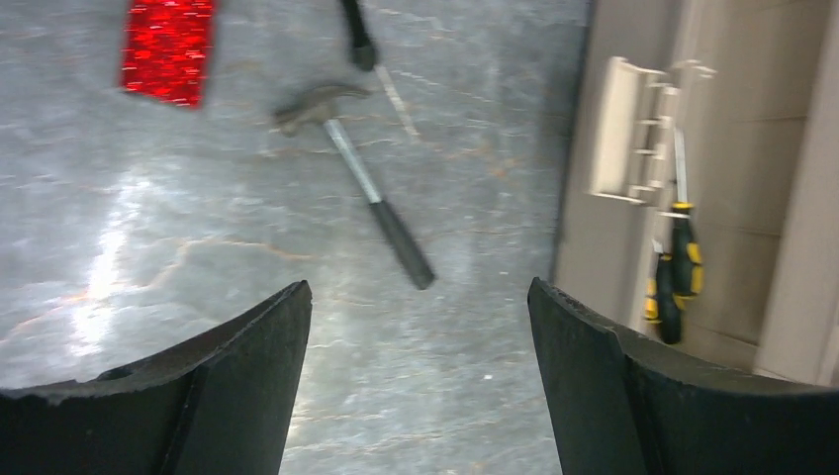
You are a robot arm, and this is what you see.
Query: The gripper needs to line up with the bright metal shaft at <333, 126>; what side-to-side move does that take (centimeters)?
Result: 6.1 centimetres to the left, more or less.
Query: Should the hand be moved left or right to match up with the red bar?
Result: Left, that's it.
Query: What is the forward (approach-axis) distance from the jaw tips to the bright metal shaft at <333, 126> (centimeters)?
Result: That'd be 16.6 centimetres.
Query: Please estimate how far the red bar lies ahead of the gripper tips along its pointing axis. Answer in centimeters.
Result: Estimated 15.1 centimetres.
